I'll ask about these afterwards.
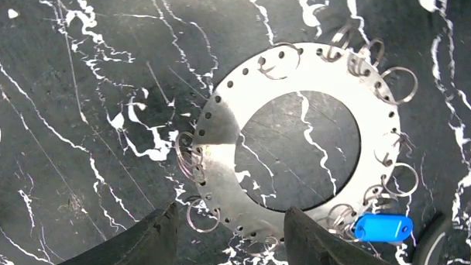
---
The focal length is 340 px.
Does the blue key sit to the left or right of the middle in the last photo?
Right

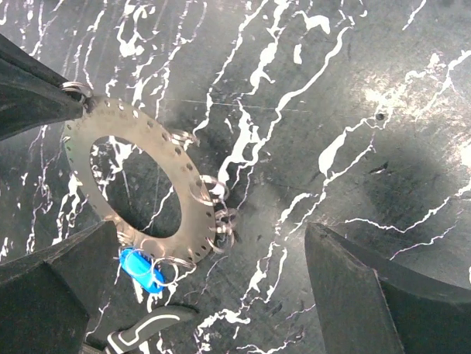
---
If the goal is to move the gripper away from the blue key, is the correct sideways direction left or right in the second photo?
Right

